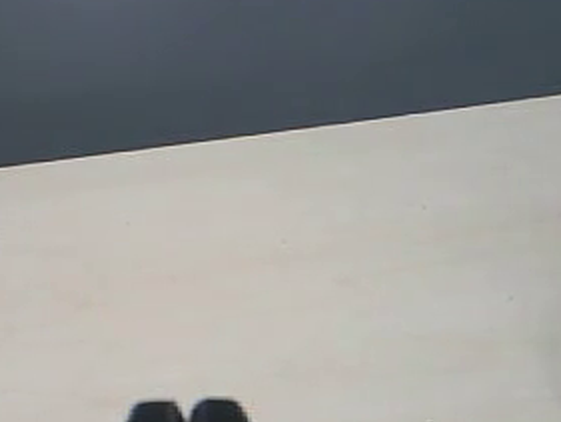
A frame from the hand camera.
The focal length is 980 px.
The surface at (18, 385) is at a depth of 46.9 centimetres.
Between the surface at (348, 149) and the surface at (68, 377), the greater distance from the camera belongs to the surface at (348, 149).
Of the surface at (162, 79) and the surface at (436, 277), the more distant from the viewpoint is the surface at (162, 79).
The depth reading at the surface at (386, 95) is 99.5 centimetres.
